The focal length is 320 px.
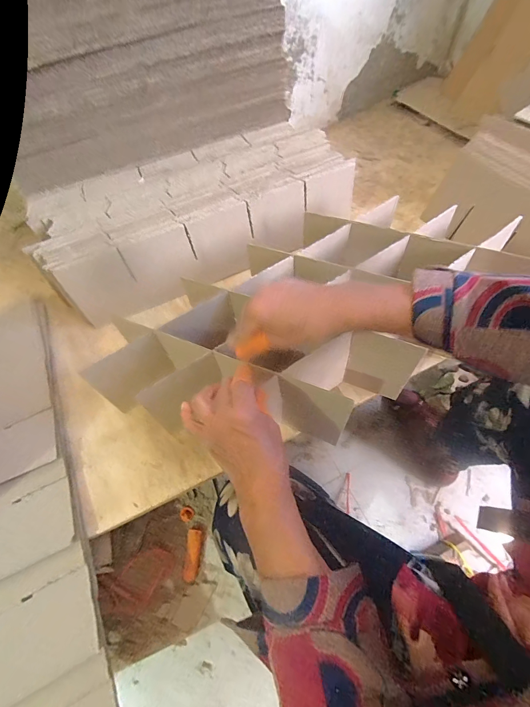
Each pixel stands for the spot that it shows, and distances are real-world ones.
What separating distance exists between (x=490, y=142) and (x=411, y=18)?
0.492 metres

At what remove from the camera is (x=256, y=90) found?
2.111ft

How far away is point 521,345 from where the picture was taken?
248mm

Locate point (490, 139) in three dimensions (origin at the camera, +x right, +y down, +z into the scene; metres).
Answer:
(0.412, -0.390, 0.579)

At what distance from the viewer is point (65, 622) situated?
0.366 meters

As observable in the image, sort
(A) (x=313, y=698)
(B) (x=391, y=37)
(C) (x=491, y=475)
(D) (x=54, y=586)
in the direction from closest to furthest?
(A) (x=313, y=698)
(D) (x=54, y=586)
(C) (x=491, y=475)
(B) (x=391, y=37)

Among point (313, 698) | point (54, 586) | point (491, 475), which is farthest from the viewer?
point (491, 475)

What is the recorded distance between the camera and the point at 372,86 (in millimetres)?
892

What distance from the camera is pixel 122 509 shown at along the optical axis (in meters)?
0.435

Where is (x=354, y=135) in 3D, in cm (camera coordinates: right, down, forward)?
(24.1, -59.1, 85.8)

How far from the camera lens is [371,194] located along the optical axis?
2.448ft

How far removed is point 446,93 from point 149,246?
35.73 inches

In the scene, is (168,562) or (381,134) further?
(381,134)

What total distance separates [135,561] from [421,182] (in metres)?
0.951

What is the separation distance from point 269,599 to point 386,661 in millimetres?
99

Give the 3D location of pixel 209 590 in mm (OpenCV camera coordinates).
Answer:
(-82, 349, 472)

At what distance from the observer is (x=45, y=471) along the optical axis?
44.5cm

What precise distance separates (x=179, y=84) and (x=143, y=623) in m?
0.887

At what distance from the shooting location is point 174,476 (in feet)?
1.490

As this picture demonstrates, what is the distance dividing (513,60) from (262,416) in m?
1.072

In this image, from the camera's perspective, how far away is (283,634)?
25.1cm

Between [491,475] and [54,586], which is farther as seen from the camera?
[491,475]

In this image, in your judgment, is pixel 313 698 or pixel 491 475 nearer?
pixel 313 698
